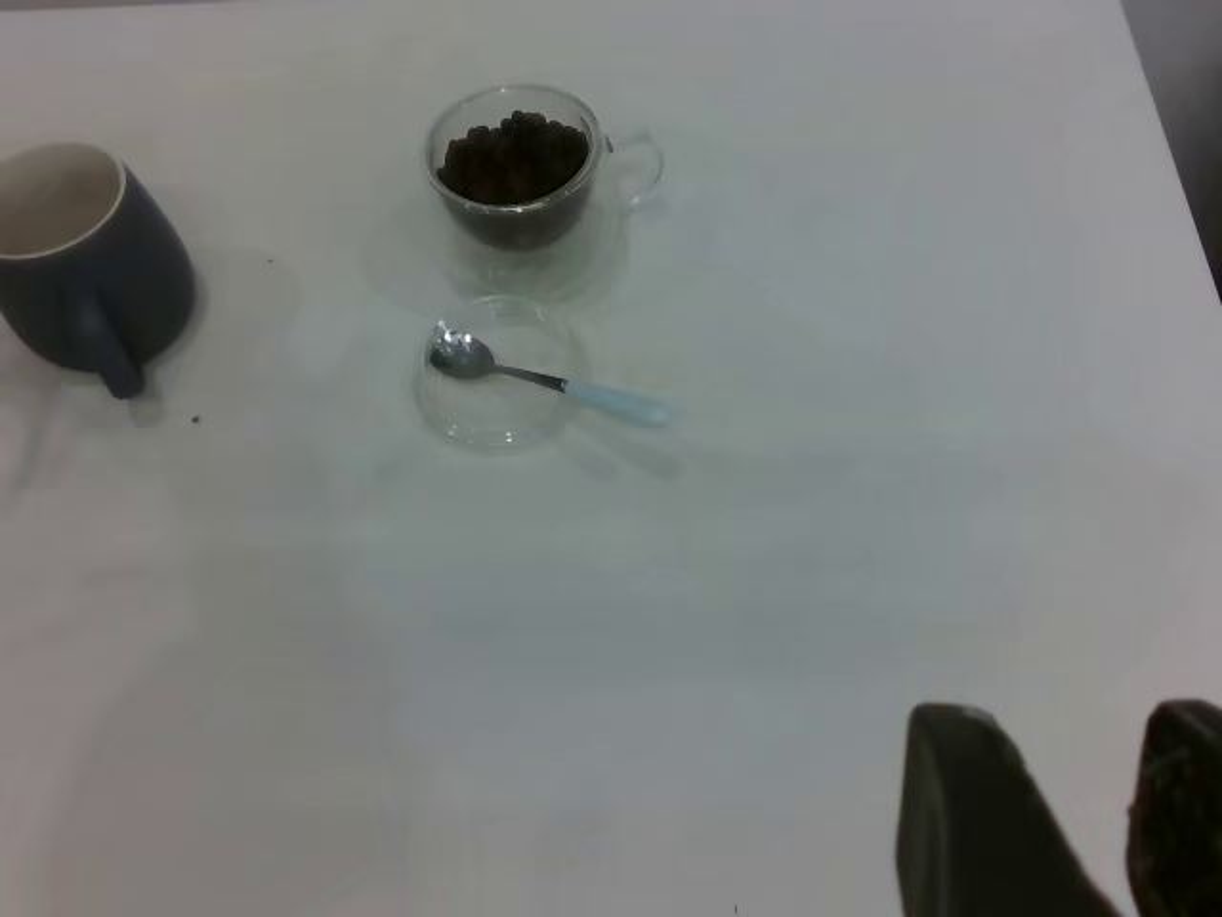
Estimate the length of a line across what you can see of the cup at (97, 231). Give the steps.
Real size: about 11.3 cm
Edges: (97, 149), (97, 373)
Apparent size = 373 - 149 = 224 px
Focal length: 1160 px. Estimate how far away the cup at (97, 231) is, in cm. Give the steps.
Distance from the camera = focal length * real size / apparent size = 1160 * 11.3 / 224 = 58.5 cm
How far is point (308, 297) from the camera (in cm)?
61.5
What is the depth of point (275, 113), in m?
0.690
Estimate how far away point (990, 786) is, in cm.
10.3
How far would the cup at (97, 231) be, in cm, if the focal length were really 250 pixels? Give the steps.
Distance from the camera = focal length * real size / apparent size = 250 * 11.3 / 224 = 12.6 cm
